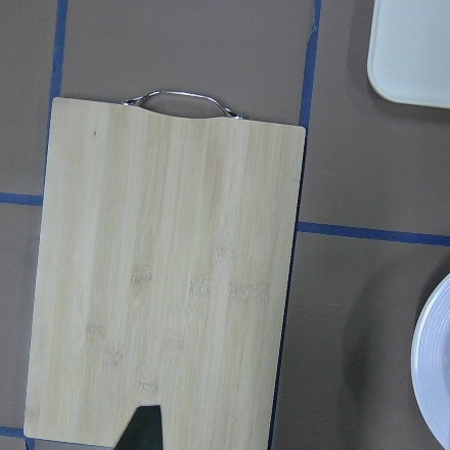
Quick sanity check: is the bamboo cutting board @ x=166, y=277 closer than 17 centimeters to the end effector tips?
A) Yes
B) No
B
